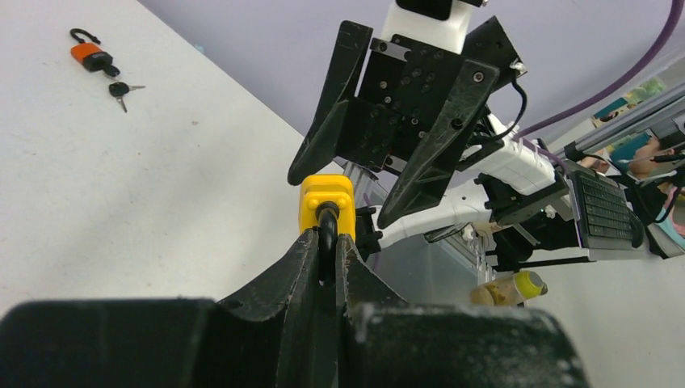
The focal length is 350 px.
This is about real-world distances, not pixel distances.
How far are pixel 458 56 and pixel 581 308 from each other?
103.50 inches

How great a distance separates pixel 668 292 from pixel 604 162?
1870mm

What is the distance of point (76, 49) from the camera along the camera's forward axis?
0.58 metres

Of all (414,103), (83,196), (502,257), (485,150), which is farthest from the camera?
(502,257)

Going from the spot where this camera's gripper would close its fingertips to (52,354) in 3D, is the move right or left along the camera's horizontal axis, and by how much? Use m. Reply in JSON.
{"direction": "left", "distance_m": 0.021}

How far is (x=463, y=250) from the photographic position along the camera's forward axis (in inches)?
40.86

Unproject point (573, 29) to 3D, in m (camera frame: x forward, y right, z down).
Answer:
(0.642, 0.432, -0.314)

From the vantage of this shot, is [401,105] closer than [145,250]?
Yes

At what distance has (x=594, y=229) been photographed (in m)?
0.65

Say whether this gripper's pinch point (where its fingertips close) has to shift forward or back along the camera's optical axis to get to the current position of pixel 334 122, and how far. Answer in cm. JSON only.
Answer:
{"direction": "forward", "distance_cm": 9.1}

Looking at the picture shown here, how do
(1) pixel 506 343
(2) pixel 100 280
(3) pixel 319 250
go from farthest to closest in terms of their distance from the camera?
1. (2) pixel 100 280
2. (3) pixel 319 250
3. (1) pixel 506 343

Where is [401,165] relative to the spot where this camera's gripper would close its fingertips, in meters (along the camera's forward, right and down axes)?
(0.126, 0.053, -0.043)

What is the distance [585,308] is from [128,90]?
267.5 cm

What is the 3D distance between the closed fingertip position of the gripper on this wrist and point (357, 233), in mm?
443

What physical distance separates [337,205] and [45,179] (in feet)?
1.68

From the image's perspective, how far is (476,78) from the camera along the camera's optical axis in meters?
0.21

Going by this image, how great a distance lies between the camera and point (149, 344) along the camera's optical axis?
31 mm

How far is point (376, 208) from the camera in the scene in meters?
0.61

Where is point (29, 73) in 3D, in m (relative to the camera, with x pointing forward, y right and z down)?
(0.529, -0.475, -0.191)

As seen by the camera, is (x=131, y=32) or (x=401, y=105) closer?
(x=401, y=105)

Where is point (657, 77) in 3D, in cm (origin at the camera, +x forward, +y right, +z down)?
(66.9, 61.2, -23.4)

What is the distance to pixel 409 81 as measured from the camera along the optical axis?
0.25 meters

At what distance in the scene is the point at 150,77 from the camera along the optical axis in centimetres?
66.0

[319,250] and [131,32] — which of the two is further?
[131,32]

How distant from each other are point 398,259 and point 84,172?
0.64 meters

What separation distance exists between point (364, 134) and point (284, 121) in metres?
0.60

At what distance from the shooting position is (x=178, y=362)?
0.03 meters
